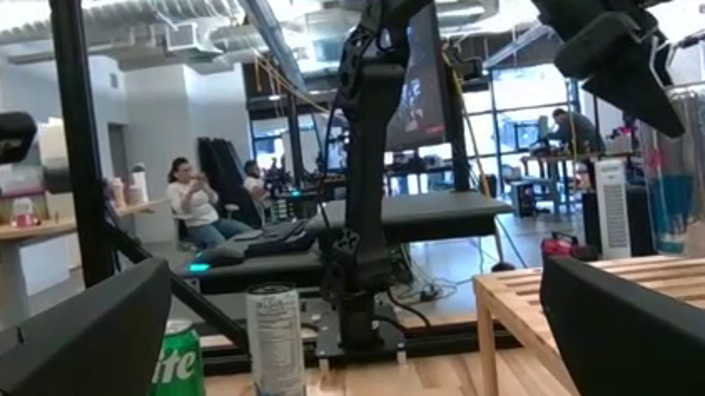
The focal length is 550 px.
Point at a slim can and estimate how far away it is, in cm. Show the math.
Pixel: (685, 157)
Endpoints: (674, 87), (696, 256)
Size in pixels = sqrt((696 - 674)^2 + (256 - 87)^2) = 170 px
Real size ≈ 13.3 cm
Distance from the camera = focal length * real size / size in pixels = 550 * 13.3 / 170 = 43.0 cm
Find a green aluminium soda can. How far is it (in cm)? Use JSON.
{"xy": [176, 391], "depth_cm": 58.1}
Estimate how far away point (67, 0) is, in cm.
72.1
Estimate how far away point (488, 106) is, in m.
4.868
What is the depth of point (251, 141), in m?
5.070
